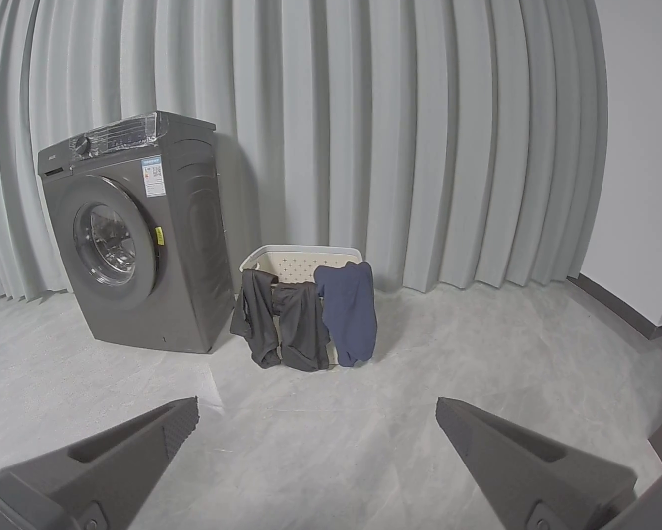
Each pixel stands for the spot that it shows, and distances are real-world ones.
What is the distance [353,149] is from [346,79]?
0.306 meters

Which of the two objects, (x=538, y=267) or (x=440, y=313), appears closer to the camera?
(x=440, y=313)

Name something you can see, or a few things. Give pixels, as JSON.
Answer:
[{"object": "machine", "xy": [127, 236]}]

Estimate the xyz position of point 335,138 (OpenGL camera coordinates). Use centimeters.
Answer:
(2.5, 55.4, -106.6)

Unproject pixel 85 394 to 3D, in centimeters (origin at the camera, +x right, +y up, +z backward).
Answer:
(-87.1, -46.3, -61.5)

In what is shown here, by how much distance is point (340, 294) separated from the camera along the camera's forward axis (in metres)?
0.726

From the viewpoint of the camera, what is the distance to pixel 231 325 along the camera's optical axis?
2.611 ft

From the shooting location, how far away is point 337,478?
20.04 inches

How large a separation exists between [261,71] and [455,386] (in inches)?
55.37

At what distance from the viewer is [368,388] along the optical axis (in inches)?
30.68

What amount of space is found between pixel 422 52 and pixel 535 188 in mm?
894

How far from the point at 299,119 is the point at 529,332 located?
54.95 inches

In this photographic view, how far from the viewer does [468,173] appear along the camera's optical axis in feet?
3.746

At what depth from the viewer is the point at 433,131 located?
3.422 feet

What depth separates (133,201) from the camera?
63.5cm

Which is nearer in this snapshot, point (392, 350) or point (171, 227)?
point (171, 227)

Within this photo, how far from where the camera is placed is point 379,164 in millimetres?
1115
